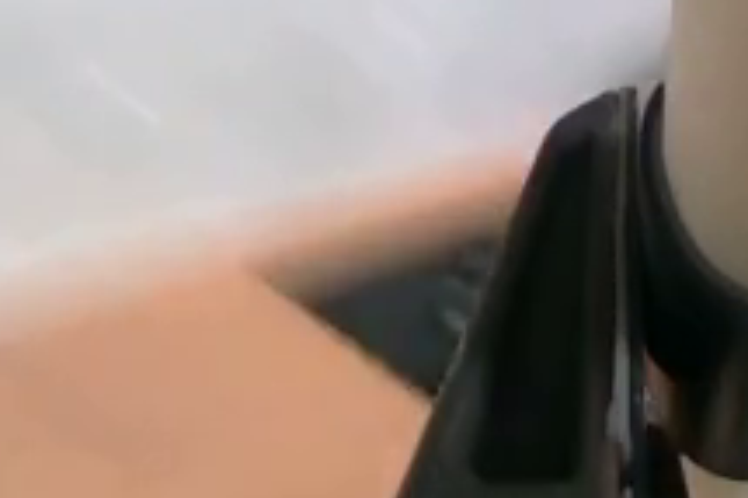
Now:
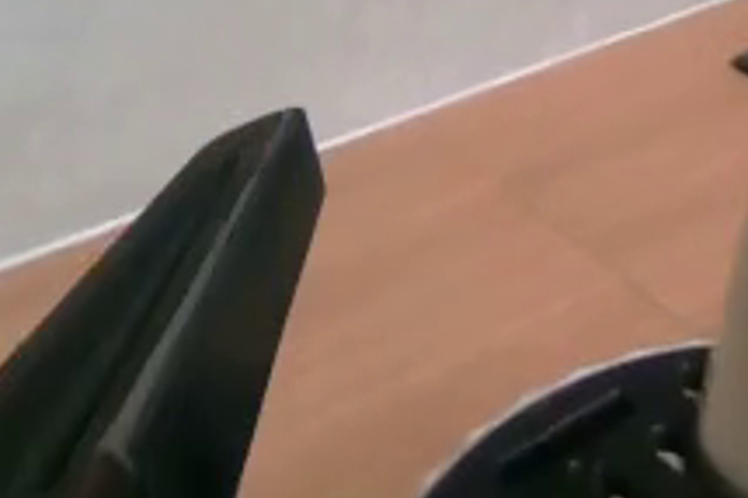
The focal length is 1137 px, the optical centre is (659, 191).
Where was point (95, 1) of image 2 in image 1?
out of view
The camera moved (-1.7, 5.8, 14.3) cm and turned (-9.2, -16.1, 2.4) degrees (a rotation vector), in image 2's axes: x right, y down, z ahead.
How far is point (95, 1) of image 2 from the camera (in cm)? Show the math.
In image 1: out of view, so can't triangulate
Estimated depth ≈ 56.5 cm
